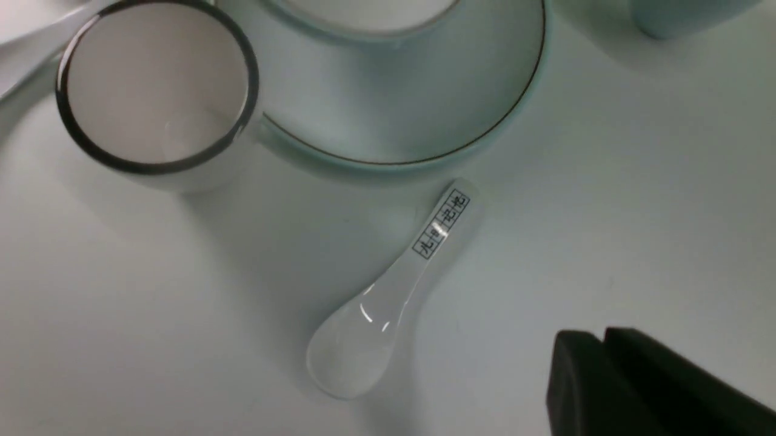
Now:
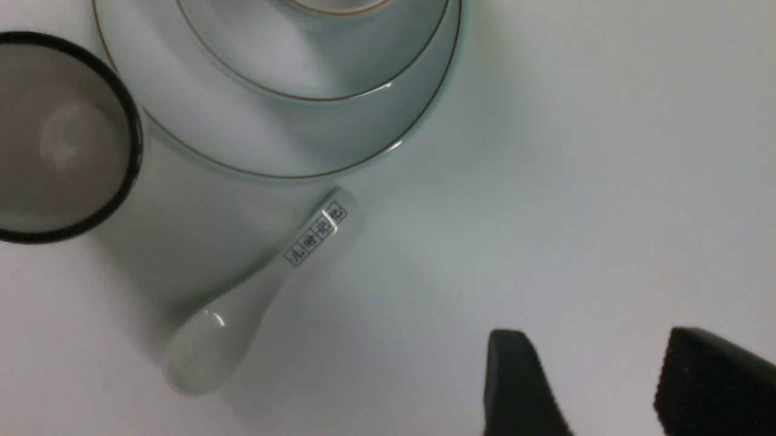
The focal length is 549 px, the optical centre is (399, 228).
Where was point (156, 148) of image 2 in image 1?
[284, 162]
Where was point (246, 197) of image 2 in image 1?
[369, 197]
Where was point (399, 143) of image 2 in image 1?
[506, 122]
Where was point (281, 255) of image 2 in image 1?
[410, 249]
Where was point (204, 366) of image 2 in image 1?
[349, 368]
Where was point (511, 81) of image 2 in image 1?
[603, 62]
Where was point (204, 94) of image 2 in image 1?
[322, 108]
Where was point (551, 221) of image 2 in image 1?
[684, 188]
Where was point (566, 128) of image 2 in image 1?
[671, 96]
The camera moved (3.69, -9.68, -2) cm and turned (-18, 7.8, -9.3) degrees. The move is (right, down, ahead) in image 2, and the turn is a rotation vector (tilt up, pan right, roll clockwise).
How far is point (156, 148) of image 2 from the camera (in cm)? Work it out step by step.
Same point in image 1: (284, 162)
Lens distortion: small
Corrected for the turn = (284, 162) rotated by (18, -7.8, 9.3) degrees = (216, -61)
Shift in y = -61 - 148 = -209 px
Pixels from centre = -61 - 228 = -289 px
Depth = (focal length · move down - pixels from centre · move ahead) / shift = (549 · (-9.68) - (-289) · (-2)) / (-209) = (-5314.32 - 578) / (-209) = -5892.32 / (-209) = 28.2 cm
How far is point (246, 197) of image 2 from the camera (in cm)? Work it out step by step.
Same point in image 1: (369, 197)
Lens distortion: small
Corrected for the turn = (369, 197) rotated by (18, -7.8, 9.3) degrees = (309, 2)
Shift in y = 2 - 197 = -195 px
Pixels from centre = 2 - 228 = -226 px
Depth = (focal length · move down - pixels from centre · move ahead) / shift = (549 · (-9.68) - (-226) · (-2)) / (-195) = (-5314.32 - 452) / (-195) = -5766.32 / (-195) = 29.6 cm
